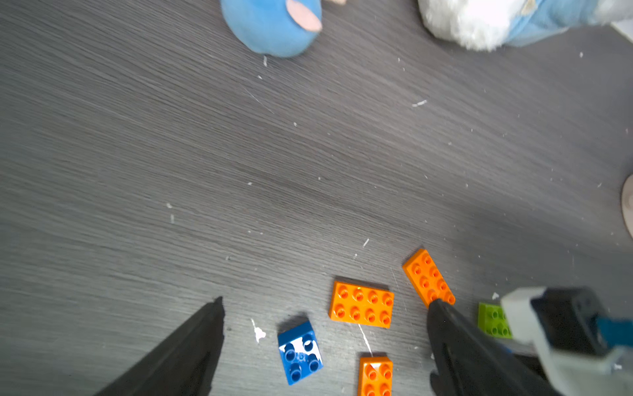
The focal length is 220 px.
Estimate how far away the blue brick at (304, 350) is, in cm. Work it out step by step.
Actual size ~ 3.2 cm
Opposite edges: (281, 357), (318, 347)
Size in the image = sqrt((318 - 281)**2 + (357 - 347)**2) = 38 px
Depth = focal length * actual size / size in the image = 220 * 3.2 / 38 = 18.5 cm
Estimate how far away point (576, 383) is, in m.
0.134
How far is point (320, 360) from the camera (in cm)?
18.9
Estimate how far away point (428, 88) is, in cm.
28.2
